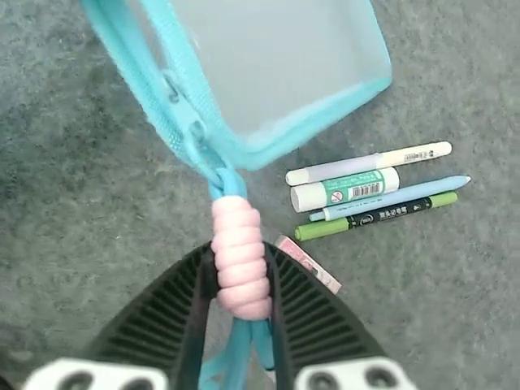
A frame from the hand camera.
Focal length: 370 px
Query: Say the depth of the glue stick. Report lengths in cm. A rough figure will do. Use a full sentence.
Result: Looking through the camera, the glue stick is about 27cm away.
Query: Work out how long the glue stick is. Report lengths in cm. A rough figure will do. Use a full sentence.
Result: Measured along its longest side, the glue stick is about 9cm.
Query: The glue stick — how wide is it in reality in cm? A rough figure will do. Use a full sentence.
Result: The glue stick is roughly 2cm across.
